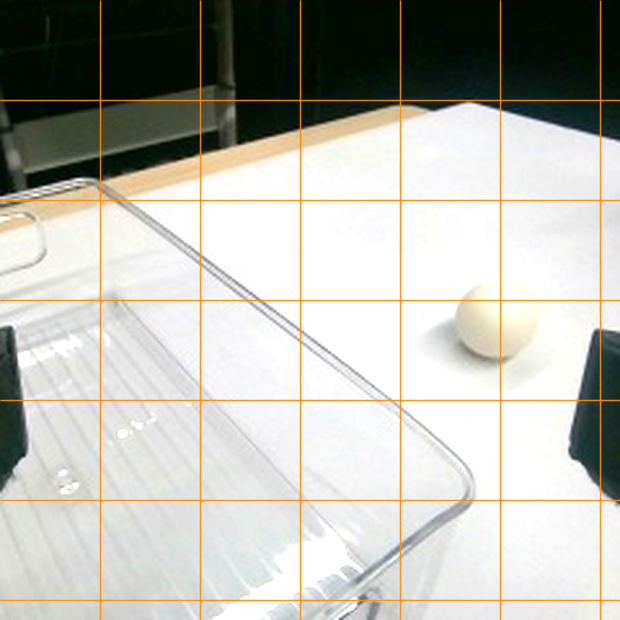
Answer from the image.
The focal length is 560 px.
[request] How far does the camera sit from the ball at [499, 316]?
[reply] The ball at [499, 316] is at a depth of 27.8 centimetres.
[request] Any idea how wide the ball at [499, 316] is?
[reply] Width-wise, the ball at [499, 316] comes in at 3.7 centimetres.
